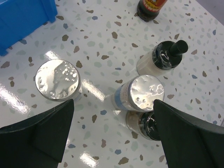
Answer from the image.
**What's the spatial distance between the point at [107, 139] and the silver-topped shaker @ [144, 91]?
Options: 8 centimeters | 27 centimeters | 12 centimeters | 18 centimeters**
18 centimeters

**Measure the straight-line distance from the point at [118, 120] to the point at [205, 131].
Options: 57 centimeters | 29 centimeters | 41 centimeters | 21 centimeters**
29 centimeters

**Judge whether the point at [173, 43] lies more than 60 centimeters away from the camera.
Options: Yes | No**
No

**which one closer to camera, the silver-topped shaker @ [144, 91] or the point at [58, 17]?
Options: the point at [58, 17] | the silver-topped shaker @ [144, 91]**
the silver-topped shaker @ [144, 91]

**Depth reading at the point at [85, 123]?
Options: 5 centimeters | 32 centimeters | 18 centimeters | 10 centimeters**
32 centimeters

**In three-dimensional space, how far apart are the point at [173, 43] and the point at [85, 123]?
Options: 39 centimeters | 26 centimeters**
26 centimeters

